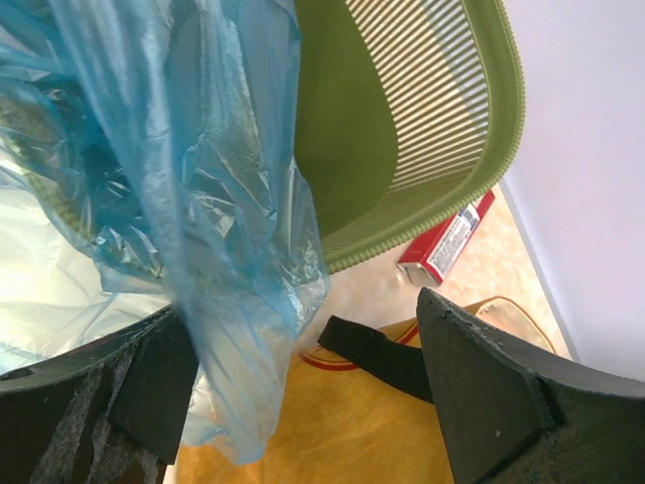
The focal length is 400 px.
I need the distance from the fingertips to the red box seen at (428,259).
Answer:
about 14.8 inches
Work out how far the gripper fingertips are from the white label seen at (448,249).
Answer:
about 15.9 inches
